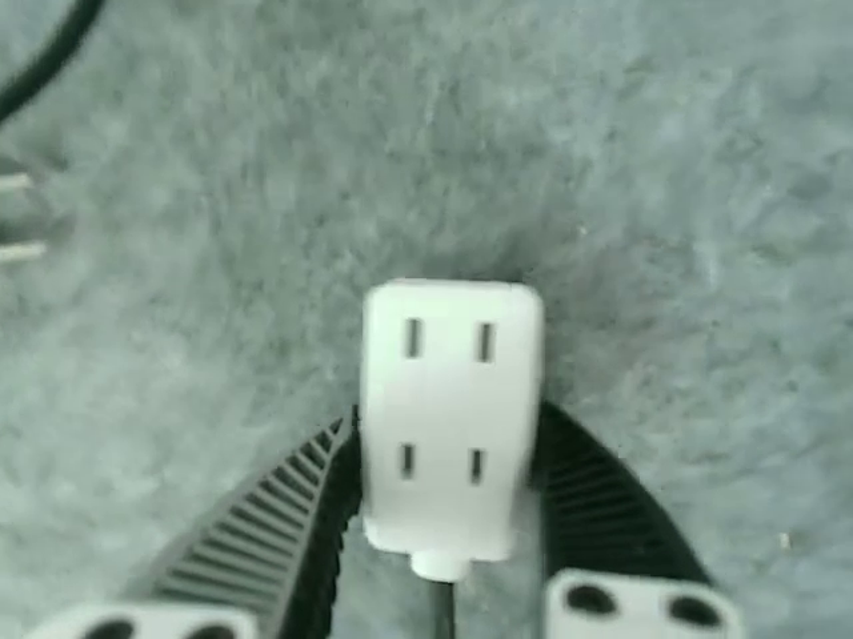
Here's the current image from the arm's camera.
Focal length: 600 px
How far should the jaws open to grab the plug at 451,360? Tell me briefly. Around 1 inch, I'd say.
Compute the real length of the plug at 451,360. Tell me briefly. Around 2 inches, longest side.
